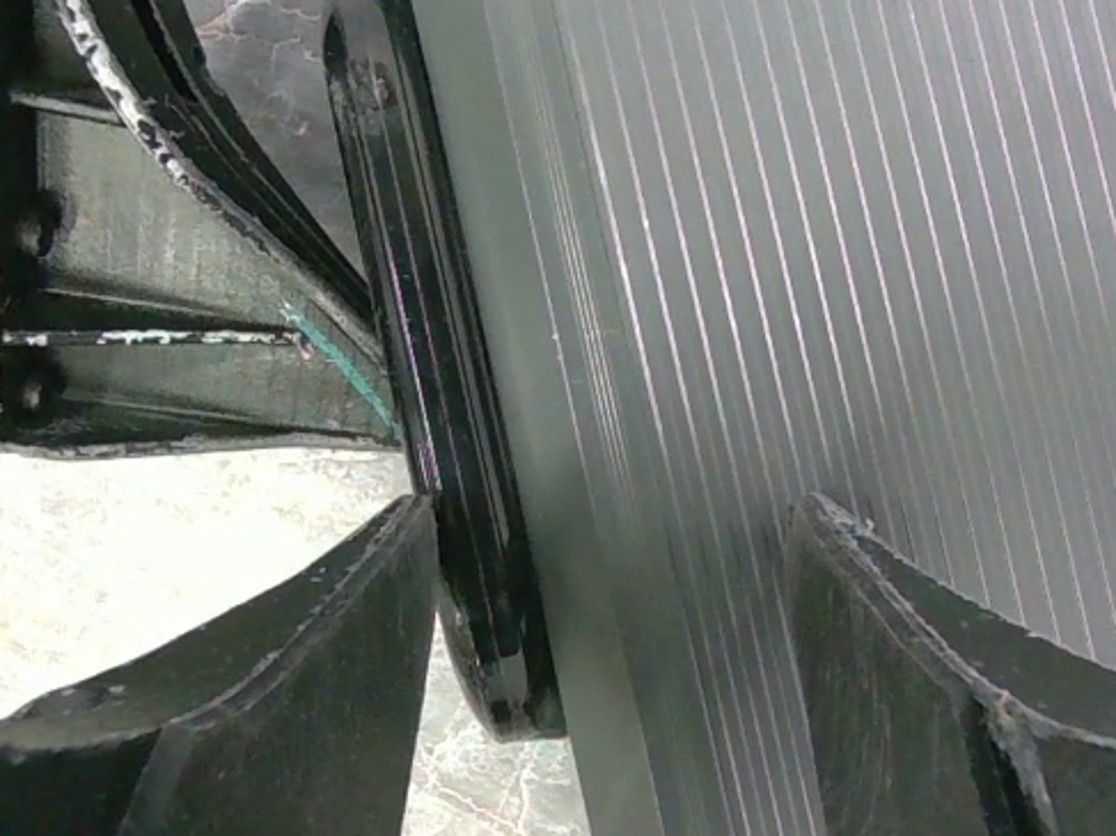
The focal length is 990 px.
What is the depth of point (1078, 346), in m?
0.157
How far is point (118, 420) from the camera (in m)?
0.179
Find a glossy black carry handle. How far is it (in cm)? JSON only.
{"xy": [422, 301], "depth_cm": 15.6}
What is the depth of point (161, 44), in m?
0.162
